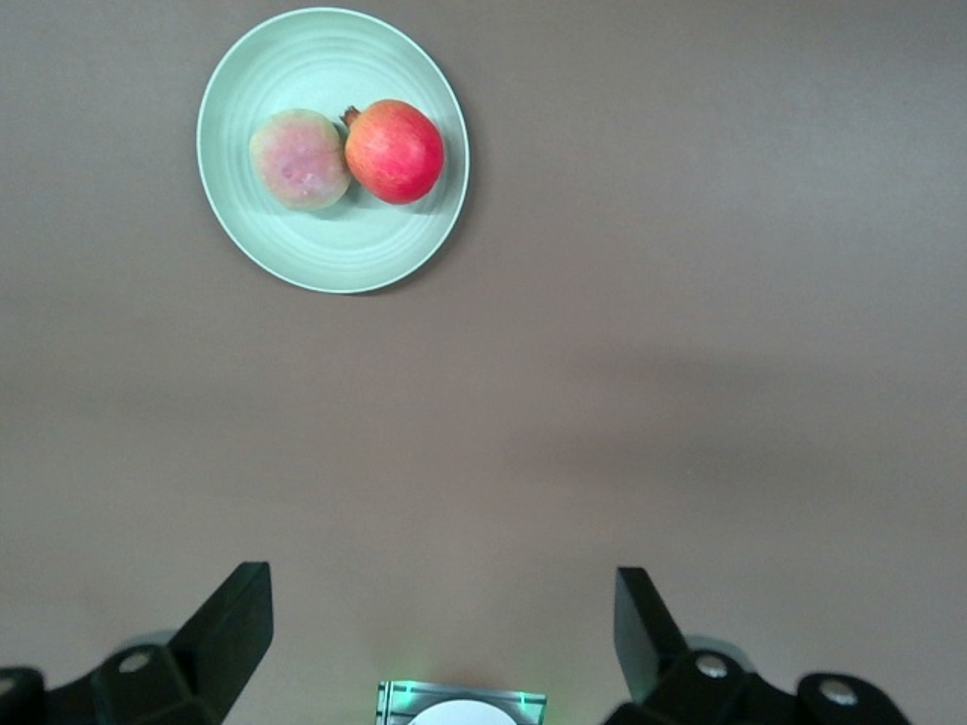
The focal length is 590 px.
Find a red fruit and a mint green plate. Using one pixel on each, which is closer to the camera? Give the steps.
Red fruit: pixel (395, 144), depth ≈ 43.9 cm
Mint green plate: pixel (327, 61), depth ≈ 48.5 cm
Compare the depths: 43.9 < 48.5
Answer: red fruit
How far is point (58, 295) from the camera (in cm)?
54.4
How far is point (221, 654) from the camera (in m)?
0.120
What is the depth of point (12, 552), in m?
0.617
